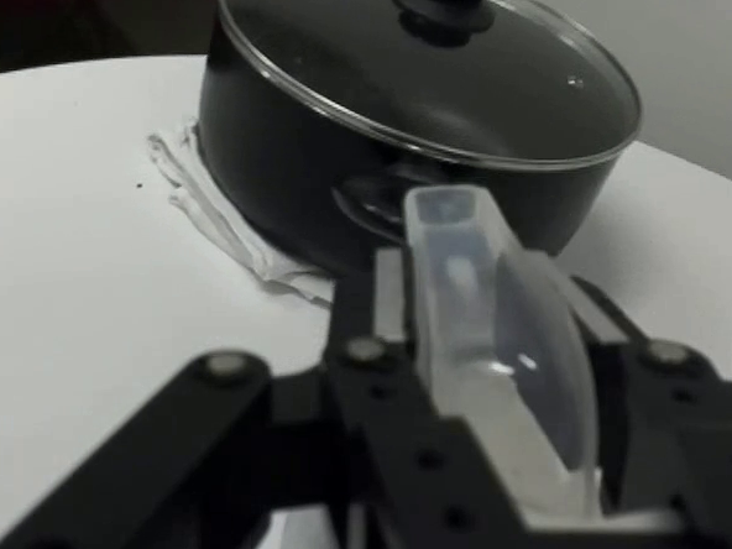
The distance between the lens and the point at (442, 150) is 16.4 in.
Between the point at (319, 77) and the point at (24, 110), the one that comes first in depth is the point at (319, 77).
The camera sees the point at (502, 10) at a depth of 20.5 in.
The point at (615, 251) lies at a distance from the point at (579, 147) of about 6.5 in.
The nearer to the camera, of the point at (600, 51) and the point at (579, 147), is the point at (579, 147).
The point at (615, 251) lies at roughly 23.4 in from the camera.
A straight line from the point at (319, 77) to the point at (24, 110) would be 8.8 in long.
